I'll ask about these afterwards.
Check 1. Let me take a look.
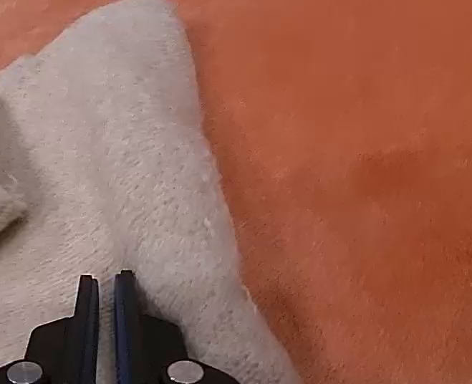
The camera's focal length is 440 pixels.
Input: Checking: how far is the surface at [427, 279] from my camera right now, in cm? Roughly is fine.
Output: 11
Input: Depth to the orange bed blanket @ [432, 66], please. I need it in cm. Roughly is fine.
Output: 15
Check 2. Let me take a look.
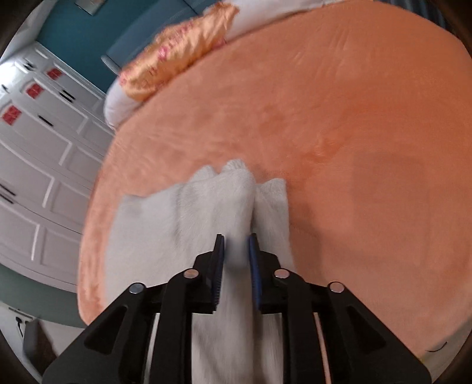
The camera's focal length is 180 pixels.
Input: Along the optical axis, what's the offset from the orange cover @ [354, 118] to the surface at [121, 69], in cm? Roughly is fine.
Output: 110
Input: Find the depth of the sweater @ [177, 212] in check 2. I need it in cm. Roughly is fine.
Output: 17
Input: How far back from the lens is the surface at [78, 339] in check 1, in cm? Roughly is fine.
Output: 9
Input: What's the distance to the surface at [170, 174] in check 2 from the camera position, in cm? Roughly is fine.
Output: 32
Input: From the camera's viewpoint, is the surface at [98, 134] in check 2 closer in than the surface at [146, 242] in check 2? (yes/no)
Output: no
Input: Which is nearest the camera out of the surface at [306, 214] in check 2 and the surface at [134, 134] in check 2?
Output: surface at [306, 214] in check 2
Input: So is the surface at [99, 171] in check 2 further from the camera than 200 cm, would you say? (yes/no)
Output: no
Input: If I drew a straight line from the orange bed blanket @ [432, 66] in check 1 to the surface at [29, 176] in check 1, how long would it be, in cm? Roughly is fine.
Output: 16
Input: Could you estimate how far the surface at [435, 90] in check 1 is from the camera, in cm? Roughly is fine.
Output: 14
